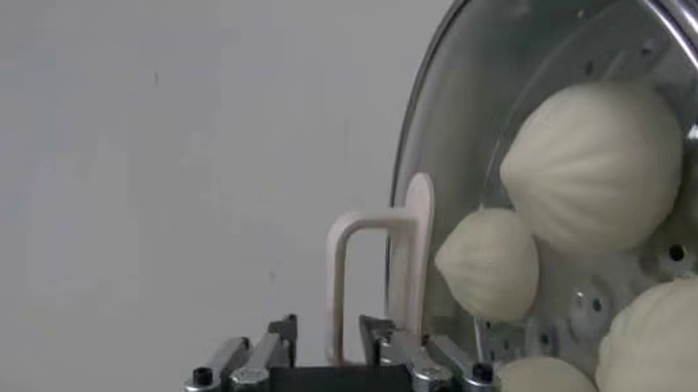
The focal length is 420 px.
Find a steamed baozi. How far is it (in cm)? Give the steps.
Location: (590, 169)
Edge pixels: (590, 84), (590, 253)
Apparent size = 253 - 84 = 169 px
Physical size: about 7.4 cm
Distance = focal length * physical size / apparent size = 420 * 7.4 / 169 = 18.4 cm
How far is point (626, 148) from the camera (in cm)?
16.2
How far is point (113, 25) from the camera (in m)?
0.454
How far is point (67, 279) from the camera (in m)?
0.500
